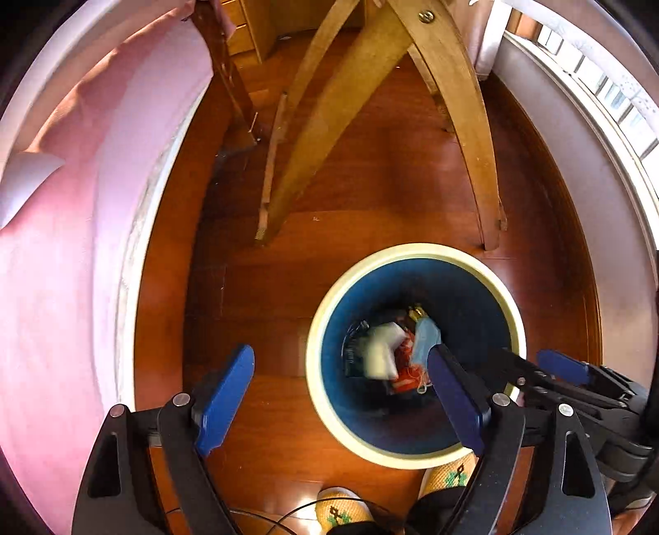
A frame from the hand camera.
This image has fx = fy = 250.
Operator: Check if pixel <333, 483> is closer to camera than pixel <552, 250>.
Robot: Yes.
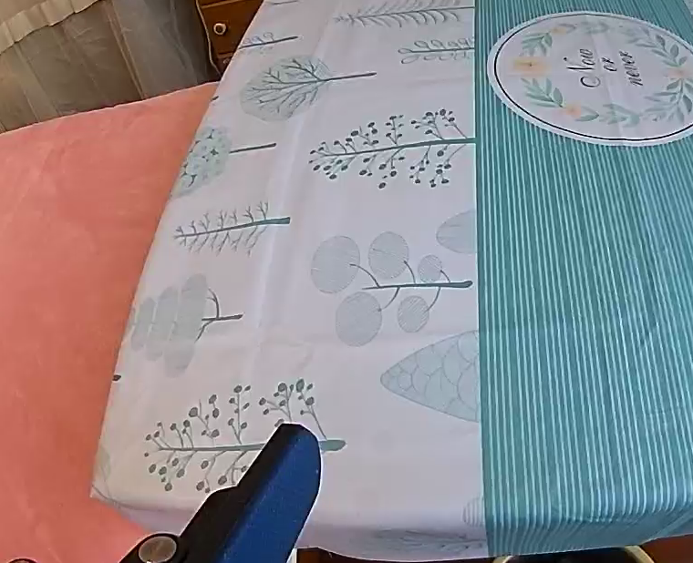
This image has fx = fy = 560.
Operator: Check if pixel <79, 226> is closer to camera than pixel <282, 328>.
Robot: No.
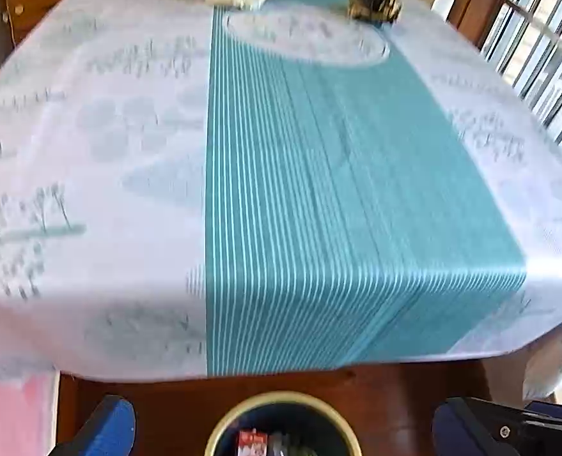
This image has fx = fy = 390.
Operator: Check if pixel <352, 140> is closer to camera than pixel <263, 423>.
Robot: Yes.
